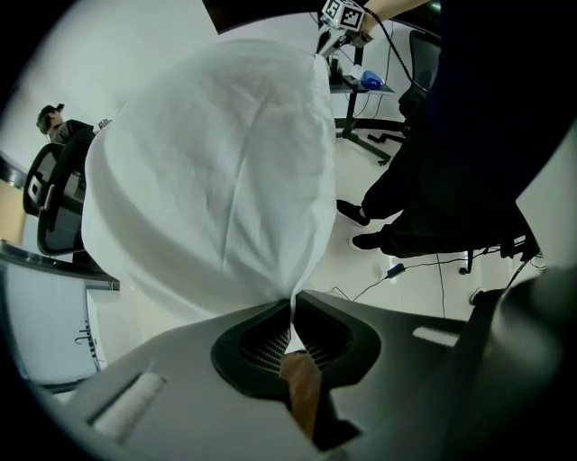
Between the spot at pixel (367, 302) and the spot at pixel (361, 107), the object deeper in the scene is the spot at pixel (361, 107).
From the spot at pixel (367, 302) to the spot at pixel (343, 230) it is 19.5 in.
Looking through the camera, the spot at pixel (364, 191) is about 37.1 in away.
The camera sees the spot at pixel (343, 230) at a depth of 34.7 in.
